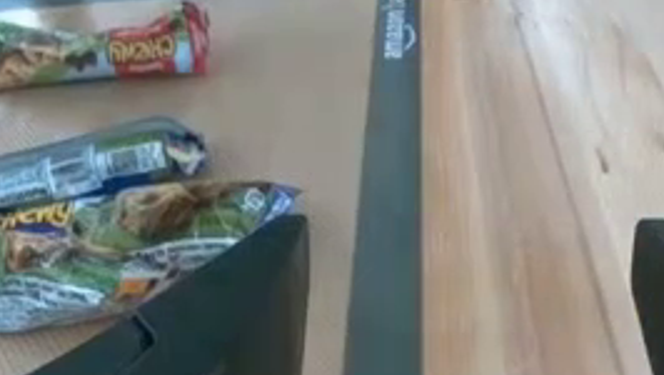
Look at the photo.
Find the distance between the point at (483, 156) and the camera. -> 13.2 in
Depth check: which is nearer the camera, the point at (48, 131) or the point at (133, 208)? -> The point at (133, 208)
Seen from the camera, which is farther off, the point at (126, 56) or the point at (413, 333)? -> The point at (126, 56)
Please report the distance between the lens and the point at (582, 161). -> 12.7 in
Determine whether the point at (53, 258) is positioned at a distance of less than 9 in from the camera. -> No
